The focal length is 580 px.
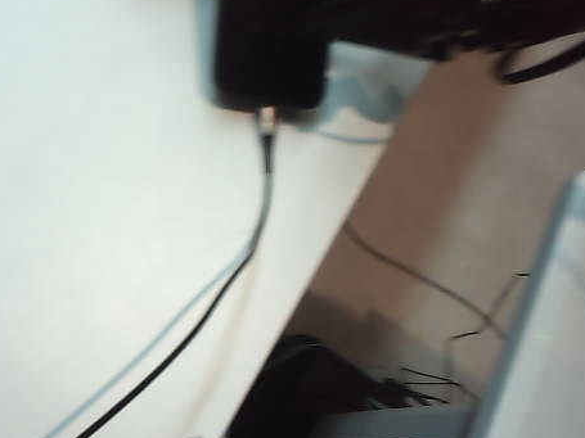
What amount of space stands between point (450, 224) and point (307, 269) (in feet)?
3.543

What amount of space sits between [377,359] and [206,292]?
94.0 cm

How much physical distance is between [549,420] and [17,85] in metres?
0.433

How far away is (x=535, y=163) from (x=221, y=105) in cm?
135.5

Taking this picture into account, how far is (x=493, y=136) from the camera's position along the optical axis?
1.532m

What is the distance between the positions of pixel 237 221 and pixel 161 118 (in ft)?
0.274

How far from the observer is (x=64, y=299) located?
1.073ft

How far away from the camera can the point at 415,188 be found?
1.397m

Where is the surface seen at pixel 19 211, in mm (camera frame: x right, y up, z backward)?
(-156, 4, -329)

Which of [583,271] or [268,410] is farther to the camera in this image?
[268,410]

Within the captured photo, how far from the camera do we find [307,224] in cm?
40.3

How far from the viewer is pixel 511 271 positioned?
144.3 centimetres

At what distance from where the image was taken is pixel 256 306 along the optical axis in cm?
37.2

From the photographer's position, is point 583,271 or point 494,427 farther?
point 583,271

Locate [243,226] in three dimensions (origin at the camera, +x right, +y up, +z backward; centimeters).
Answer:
(-3.2, -0.5, -38.4)

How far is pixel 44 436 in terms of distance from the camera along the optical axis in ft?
1.004

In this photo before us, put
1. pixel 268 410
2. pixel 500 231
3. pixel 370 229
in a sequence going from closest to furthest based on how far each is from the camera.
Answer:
pixel 268 410 < pixel 370 229 < pixel 500 231

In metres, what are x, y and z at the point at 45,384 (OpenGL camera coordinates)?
(-0.135, -0.091, -0.313)

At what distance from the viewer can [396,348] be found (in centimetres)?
126.3

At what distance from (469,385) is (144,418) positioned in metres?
1.123

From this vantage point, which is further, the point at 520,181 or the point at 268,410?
the point at 520,181

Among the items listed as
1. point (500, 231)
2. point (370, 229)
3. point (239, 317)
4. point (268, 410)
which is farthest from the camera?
point (500, 231)

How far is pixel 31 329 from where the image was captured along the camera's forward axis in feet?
1.038
